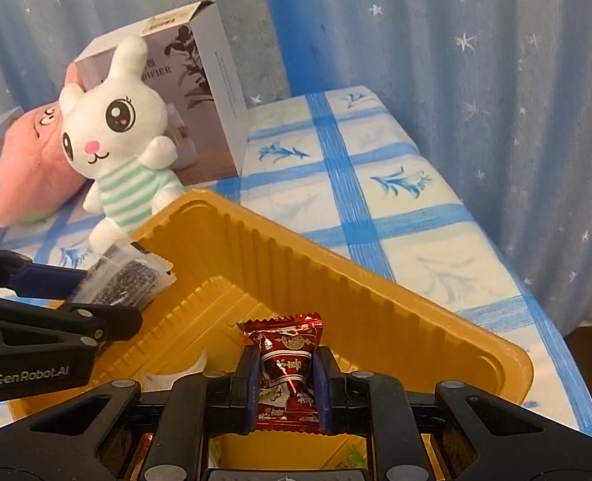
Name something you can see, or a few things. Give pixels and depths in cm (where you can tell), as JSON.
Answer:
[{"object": "grey-and-white box", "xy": [188, 91], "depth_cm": 38.4}, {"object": "red-brown wrapped candy", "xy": [287, 367], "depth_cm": 13.4}, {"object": "white wrapper", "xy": [163, 380]}, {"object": "orange ribbed tray", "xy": [342, 279], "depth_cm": 23.0}, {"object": "white plush rabbit", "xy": [116, 135], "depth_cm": 32.8}]

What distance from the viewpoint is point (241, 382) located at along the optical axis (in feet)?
0.317

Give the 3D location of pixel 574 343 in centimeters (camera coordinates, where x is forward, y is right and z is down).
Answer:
(94.4, 78.5, 27.9)

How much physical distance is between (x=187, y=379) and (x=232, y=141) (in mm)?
381

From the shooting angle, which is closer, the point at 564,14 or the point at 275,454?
the point at 275,454

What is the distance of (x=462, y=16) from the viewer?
47.6cm

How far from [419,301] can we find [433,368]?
39 millimetres

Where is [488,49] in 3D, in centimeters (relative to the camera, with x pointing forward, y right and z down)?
(49.6, 27.3, -27.3)

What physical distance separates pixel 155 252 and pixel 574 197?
72.8cm

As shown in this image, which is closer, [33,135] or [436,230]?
[436,230]

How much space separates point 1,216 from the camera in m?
0.393

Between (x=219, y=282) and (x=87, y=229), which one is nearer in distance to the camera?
(x=219, y=282)

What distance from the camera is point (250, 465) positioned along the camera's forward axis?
21.8 centimetres

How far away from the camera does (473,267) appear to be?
29.5cm

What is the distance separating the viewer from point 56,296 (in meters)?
0.207

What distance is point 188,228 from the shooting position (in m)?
0.315

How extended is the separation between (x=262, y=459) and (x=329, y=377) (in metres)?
0.150

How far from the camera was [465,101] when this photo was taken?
565mm
